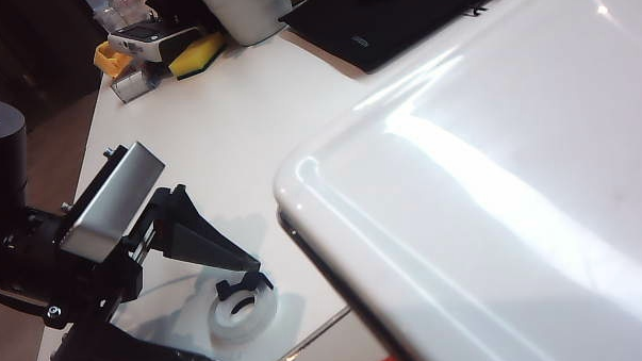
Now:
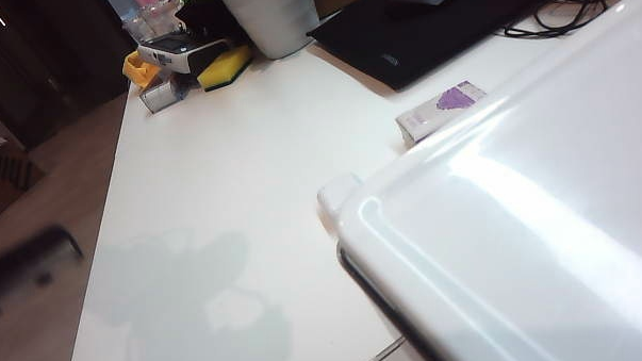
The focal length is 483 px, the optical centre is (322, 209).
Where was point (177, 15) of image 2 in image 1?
[147, 3]
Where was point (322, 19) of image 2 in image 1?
[294, 4]
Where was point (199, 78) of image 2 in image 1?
[171, 66]
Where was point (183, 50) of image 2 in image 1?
[154, 38]
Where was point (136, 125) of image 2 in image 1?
[108, 116]
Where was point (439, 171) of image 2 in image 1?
[376, 128]
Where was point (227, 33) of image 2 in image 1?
[199, 20]
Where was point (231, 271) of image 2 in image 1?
hidden
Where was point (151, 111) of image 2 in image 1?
[123, 101]
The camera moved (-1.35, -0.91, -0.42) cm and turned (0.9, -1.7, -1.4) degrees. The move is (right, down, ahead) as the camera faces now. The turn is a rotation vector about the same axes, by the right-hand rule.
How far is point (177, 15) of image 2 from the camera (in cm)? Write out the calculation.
In image 1: (147, 3)
Lens distortion: small
Corrected for the turn = (147, 3) rotated by (-0.9, 1.7, 1.4) degrees = (169, 10)
Disparity in x = 169 - 177 = -8 px, too small to triangulate
Depth ≈ 102.2 cm
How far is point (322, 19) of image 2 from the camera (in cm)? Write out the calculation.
In image 1: (294, 4)
Lens distortion: small
Corrected for the turn = (294, 4) rotated by (-0.9, 1.7, 1.4) degrees = (313, 13)
Disparity in x = 313 - 322 = -9 px, too small to triangulate
Depth ≈ 92.5 cm
